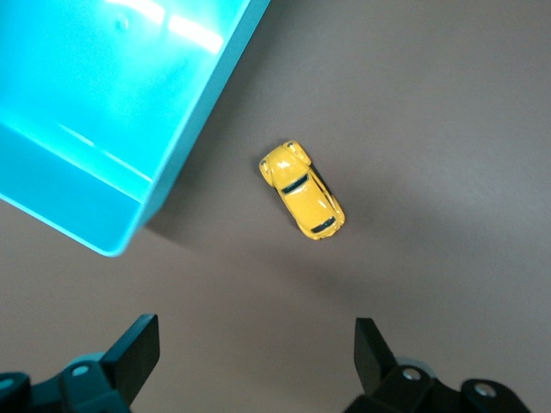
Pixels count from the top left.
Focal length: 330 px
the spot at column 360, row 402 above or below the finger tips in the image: below
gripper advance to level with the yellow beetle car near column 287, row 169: 0.167 metres
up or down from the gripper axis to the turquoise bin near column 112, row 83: up
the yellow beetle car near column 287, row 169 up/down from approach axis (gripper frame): 0.087 metres up
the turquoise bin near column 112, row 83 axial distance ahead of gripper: 0.178 metres
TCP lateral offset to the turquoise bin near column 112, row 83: 0.154 metres left
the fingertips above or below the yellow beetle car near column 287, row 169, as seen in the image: below
